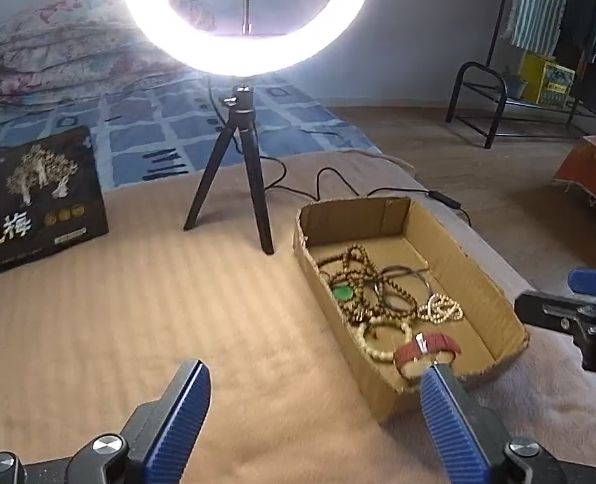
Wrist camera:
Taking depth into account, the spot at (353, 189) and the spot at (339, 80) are 142.2 centimeters apart.
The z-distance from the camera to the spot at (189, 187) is 60.0 centimeters.
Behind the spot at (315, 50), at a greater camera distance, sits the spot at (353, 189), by 22.4 centimeters.
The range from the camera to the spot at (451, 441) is 8.5 centimeters.
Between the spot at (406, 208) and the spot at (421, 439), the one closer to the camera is the spot at (421, 439).
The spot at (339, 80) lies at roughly 184.4 centimeters from the camera.
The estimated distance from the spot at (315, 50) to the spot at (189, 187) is 30.1 centimeters.
